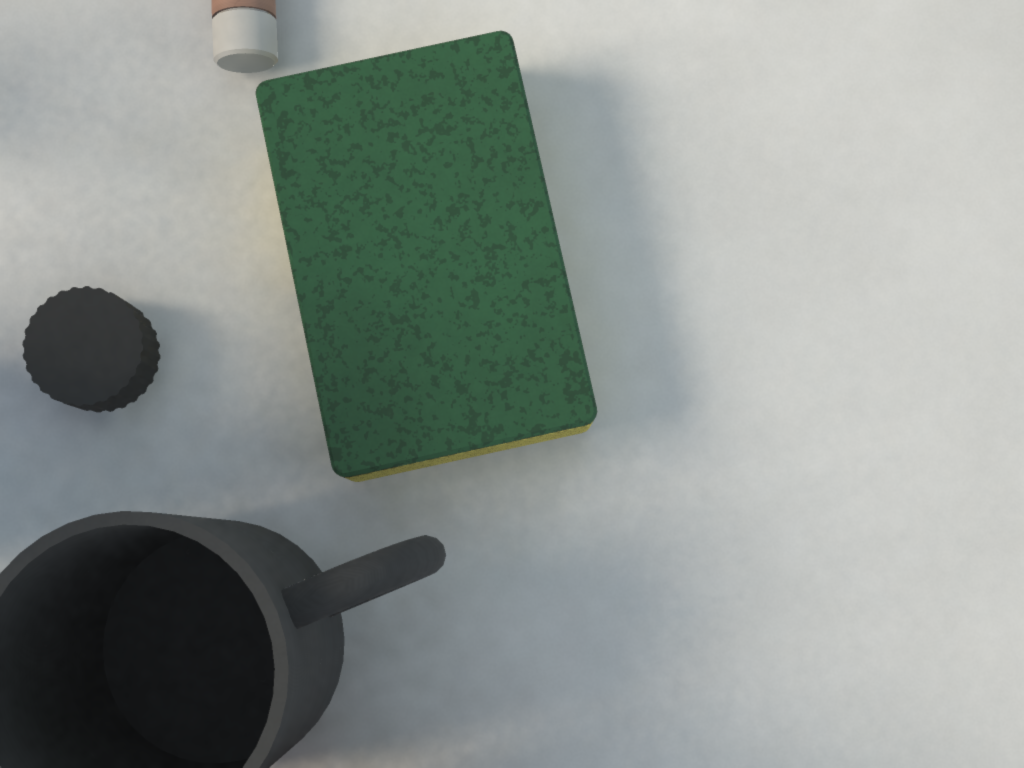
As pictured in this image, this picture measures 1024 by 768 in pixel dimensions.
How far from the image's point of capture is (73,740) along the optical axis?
0.35 m

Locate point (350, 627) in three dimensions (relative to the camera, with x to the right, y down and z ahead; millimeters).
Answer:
(-46, 70, 405)

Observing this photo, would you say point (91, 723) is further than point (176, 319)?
No

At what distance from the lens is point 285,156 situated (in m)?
0.39

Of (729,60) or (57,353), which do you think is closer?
(57,353)

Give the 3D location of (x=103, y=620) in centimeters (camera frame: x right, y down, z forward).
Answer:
(-11.5, 6.7, 39.8)

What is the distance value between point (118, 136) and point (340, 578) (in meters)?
0.17

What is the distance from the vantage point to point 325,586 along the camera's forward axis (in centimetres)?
32.0

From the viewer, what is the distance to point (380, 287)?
383 mm

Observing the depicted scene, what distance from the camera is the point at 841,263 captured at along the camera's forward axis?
0.42m

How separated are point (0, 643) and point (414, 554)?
9.6 centimetres

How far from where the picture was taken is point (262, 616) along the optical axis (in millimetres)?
401

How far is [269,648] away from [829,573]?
16.1 cm

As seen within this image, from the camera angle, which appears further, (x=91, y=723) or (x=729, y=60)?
(x=729, y=60)

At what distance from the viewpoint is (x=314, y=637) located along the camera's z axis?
34.8cm

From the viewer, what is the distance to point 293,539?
408 millimetres

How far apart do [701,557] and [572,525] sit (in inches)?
1.51
